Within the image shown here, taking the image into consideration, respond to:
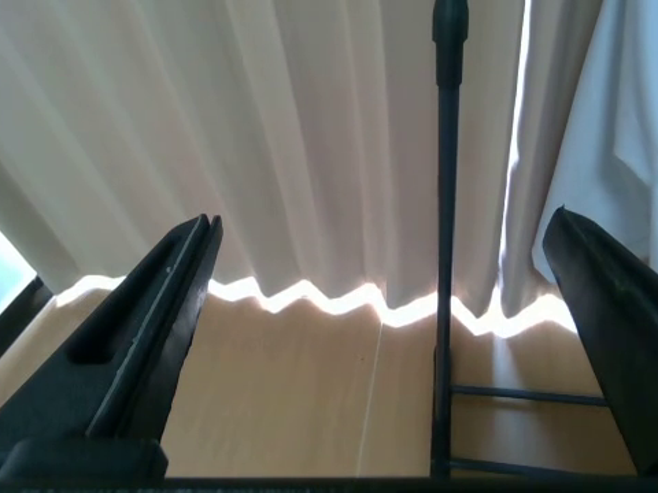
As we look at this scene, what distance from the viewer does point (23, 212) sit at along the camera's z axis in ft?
3.822

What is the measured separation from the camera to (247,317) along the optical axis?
132.3 centimetres

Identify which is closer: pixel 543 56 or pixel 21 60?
pixel 543 56

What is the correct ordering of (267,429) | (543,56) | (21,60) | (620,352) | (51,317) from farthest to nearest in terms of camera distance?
(51,317), (267,429), (21,60), (543,56), (620,352)

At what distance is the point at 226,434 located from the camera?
3.579 ft

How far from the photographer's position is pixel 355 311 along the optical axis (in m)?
1.288

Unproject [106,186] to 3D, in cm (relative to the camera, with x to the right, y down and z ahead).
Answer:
(-52.1, -13.9, 106.3)

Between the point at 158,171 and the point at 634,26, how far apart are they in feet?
2.890

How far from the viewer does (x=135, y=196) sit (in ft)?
3.533

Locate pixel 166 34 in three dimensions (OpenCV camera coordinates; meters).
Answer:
(-0.279, -0.364, 0.777)

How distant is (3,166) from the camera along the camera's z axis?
1061 mm

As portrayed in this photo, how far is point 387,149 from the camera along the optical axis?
872mm

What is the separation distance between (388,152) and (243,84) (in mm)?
303

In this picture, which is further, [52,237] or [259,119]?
[52,237]

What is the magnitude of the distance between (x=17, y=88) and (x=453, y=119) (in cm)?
86.8

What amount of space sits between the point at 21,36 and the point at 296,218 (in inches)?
24.37

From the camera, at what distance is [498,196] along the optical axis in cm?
90.8

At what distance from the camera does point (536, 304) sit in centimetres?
114.6

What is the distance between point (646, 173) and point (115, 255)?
4.037 ft

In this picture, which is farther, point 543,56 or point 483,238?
point 483,238

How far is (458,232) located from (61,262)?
3.638ft

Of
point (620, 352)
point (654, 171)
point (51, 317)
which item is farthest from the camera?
point (51, 317)

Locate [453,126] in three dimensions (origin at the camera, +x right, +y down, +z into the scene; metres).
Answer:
(0.137, -0.133, 0.492)
